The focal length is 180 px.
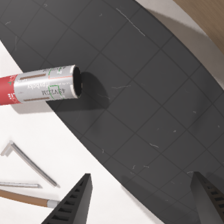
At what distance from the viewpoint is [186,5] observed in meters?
0.609

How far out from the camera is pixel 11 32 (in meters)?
0.112

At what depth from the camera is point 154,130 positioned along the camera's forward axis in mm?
129

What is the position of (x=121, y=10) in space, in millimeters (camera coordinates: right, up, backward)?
(5, 67, -102)

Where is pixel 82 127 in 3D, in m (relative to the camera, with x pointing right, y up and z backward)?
(-0.022, -0.012, -0.133)

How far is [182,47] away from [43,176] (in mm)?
156

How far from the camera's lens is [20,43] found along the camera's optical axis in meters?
0.114

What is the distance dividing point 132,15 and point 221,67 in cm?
84.8

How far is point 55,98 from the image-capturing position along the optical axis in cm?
10.8

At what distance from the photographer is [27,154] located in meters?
0.146

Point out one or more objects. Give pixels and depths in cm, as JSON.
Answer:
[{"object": "hex key", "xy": [27, 161], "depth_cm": 14.4}, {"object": "pencil", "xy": [19, 197], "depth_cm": 16.1}, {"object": "battery", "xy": [36, 86], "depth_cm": 10.2}]

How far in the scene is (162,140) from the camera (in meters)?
0.131

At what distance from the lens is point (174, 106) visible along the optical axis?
4.77 inches
